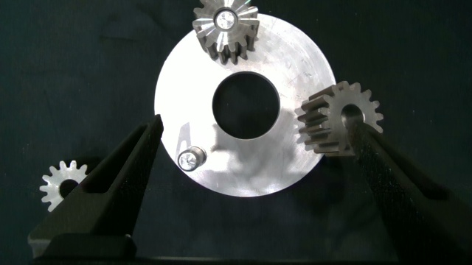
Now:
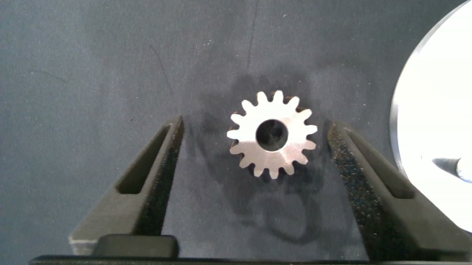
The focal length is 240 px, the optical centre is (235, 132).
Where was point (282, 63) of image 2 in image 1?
[80, 136]
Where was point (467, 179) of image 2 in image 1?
[192, 169]
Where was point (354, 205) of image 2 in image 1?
on the gripper
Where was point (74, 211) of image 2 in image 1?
out of view
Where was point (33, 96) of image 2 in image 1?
out of view
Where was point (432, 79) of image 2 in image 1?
[173, 109]
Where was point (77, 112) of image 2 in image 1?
out of view
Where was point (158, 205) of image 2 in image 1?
on the gripper
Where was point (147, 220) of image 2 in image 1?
on the gripper
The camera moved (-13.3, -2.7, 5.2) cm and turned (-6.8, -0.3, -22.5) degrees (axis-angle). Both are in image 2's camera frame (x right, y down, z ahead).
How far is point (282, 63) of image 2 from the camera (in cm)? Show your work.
In image 1: (80, 136)
Lens distortion: small
Corrected for the turn = (80, 136) rotated by (6.8, 0.3, 22.5) degrees = (95, 48)
Parallax in x = 95 - 282 = -187 px
Pixels from centre = 95 - 235 = -140 px
Depth = (focal length × move right - pixels from centre × move ahead) / parallax = (240 × (-13.3) - (-140) × 5.2) / (-187) = (-3192 - (-728)) / (-187) = -2464 / (-187) = 13.2 cm
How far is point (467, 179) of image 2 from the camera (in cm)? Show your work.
In image 1: (192, 169)
Lens distortion: small
Corrected for the turn = (192, 169) rotated by (6.8, 0.3, 22.5) degrees = (188, 122)
Parallax in x = 188 - 467 = -279 px
Pixels from centre = 188 - 235 = -47 px
Depth = (focal length × move right - pixels from centre × move ahead) / parallax = (240 × (-13.3) - (-47) × 5.2) / (-279) = (-3192 - (-244.4)) / (-279) = -2947.6 / (-279) = 10.6 cm
